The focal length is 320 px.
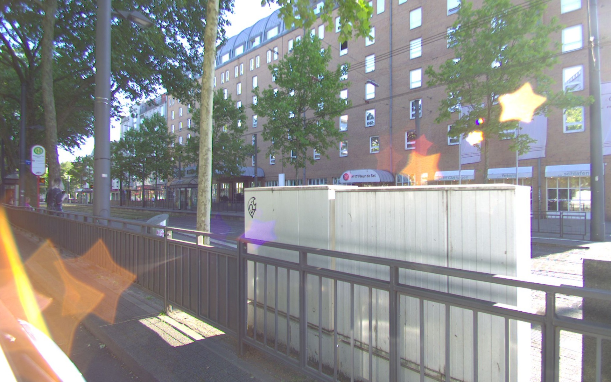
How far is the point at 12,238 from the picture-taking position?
10.4m

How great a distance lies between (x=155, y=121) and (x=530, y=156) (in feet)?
125

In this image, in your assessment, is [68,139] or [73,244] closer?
[73,244]

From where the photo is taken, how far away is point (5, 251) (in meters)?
8.79

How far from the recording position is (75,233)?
6.43 metres

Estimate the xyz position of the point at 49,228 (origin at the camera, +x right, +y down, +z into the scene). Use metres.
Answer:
(-6.52, 0.96, 8.25)

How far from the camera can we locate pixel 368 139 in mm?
32789

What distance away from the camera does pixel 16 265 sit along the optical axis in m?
6.99

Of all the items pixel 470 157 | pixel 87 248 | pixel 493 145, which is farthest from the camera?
pixel 493 145

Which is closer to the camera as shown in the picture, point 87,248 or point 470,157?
point 87,248

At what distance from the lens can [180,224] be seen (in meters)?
19.6

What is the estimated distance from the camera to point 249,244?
433 inches

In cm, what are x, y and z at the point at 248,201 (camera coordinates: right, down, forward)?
(-51, 10, 309)

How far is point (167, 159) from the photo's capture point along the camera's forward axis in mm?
38873

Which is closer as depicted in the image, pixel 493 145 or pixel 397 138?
pixel 493 145

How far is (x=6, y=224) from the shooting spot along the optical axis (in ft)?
56.0

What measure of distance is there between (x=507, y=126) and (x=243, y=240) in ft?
33.9

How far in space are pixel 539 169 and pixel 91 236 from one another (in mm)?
27207

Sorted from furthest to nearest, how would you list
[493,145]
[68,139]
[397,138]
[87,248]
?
1. [68,139]
2. [397,138]
3. [493,145]
4. [87,248]

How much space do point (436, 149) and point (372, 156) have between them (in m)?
6.38

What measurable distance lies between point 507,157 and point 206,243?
24.1 m

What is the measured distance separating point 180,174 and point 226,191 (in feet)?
35.2

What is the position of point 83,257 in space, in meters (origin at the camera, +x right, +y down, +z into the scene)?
(-4.15, 1.25, 6.07)
